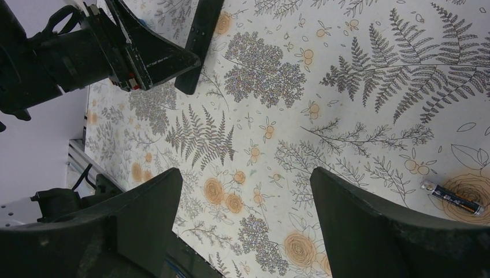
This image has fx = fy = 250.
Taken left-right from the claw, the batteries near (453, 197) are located 16.6 cm right.
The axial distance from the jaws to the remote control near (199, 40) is 25.8 cm.
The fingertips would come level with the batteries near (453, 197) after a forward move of 1.1 cm.
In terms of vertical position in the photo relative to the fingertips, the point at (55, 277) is further down.
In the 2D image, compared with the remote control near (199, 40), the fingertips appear lower.
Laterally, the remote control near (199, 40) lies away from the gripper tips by 6.8 cm left.
